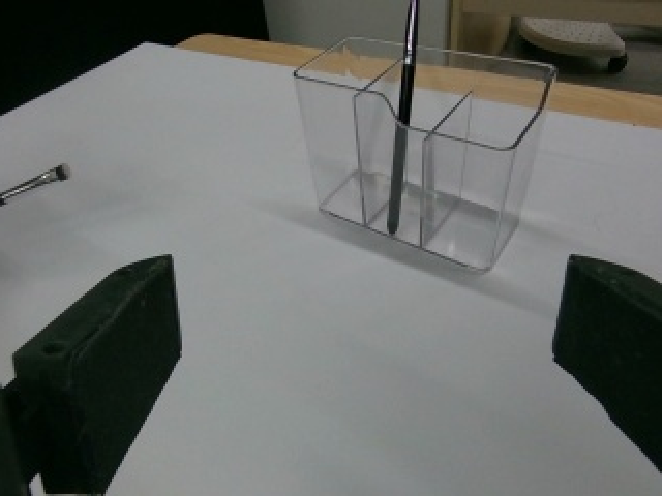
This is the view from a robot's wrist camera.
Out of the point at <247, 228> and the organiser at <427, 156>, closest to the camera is the organiser at <427, 156>.
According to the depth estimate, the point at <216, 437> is 21.2 cm from the camera.
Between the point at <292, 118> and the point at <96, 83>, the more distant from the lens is the point at <96, 83>.
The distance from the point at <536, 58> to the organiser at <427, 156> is 182.6 cm.
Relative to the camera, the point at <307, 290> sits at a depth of 27.0 cm.
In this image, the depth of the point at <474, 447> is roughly 19.5 cm.
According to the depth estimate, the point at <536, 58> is 174.6 cm from the camera.
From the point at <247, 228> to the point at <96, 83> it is 37.2 cm.
